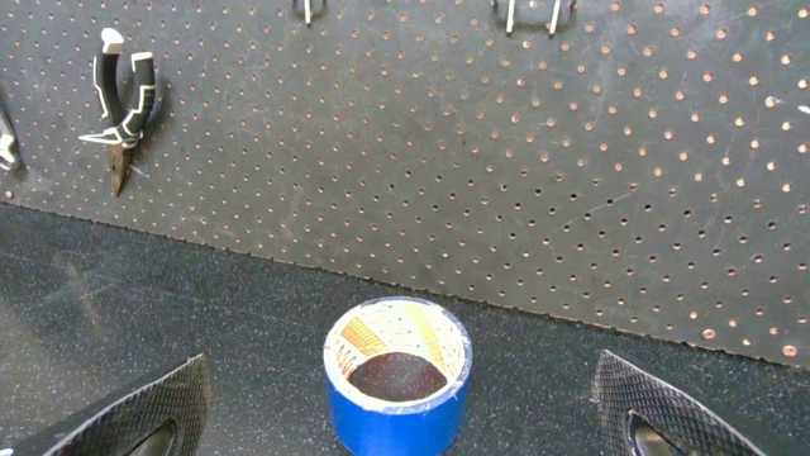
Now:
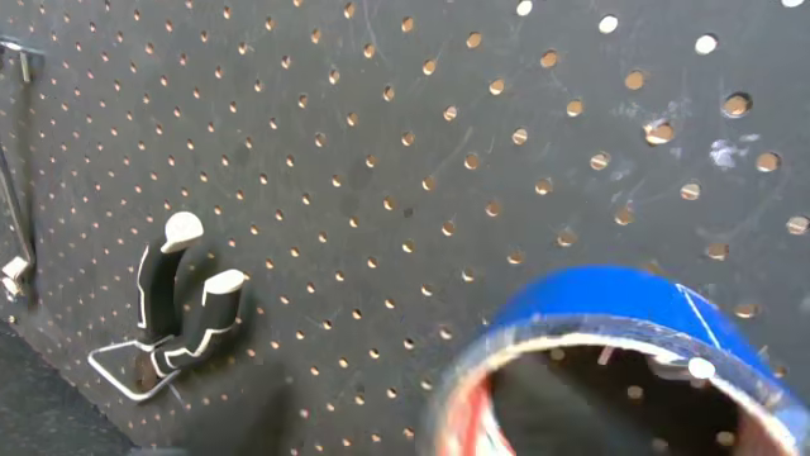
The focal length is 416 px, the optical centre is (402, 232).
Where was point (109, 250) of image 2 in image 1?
[69, 100]
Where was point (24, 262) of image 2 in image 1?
[10, 138]
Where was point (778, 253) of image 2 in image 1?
out of view
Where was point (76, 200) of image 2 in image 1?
[36, 76]
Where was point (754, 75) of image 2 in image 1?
out of view
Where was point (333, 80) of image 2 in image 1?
out of view
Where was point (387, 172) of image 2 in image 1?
out of view
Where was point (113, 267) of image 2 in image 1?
[75, 111]
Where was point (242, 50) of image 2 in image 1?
out of view
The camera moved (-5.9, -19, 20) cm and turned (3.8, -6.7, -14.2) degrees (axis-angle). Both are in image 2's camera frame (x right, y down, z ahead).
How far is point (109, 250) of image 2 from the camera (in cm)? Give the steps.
Same point in image 1: (69, 100)
Lens distortion: small
With the camera's turn undone = (69, 100) rotated by (-3.8, 6.7, 14.2) degrees = (182, 74)
Disparity in y = 74 - 250 = -176 px
Pixels from centre = 74 - 232 = -158 px
Depth = (focal length * move down - pixels from centre * move ahead) / disparity = (416 * (-19) - (-158) * 20) / (-176) = (-7904 - (-3160)) / (-176) = -4744 / (-176) = 27.0 cm
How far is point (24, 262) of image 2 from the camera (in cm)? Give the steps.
Same point in image 1: (10, 138)
Lens distortion: small
With the camera's turn undone = (10, 138) rotated by (-3.8, 6.7, 14.2) degrees = (125, 96)
Disparity in y = 96 - 262 = -166 px
Pixels from centre = 96 - 232 = -136 px
Depth = (focal length * move down - pixels from centre * move ahead) / disparity = (416 * (-19) - (-136) * 20) / (-166) = (-7904 - (-2720)) / (-166) = -5184 / (-166) = 31.2 cm
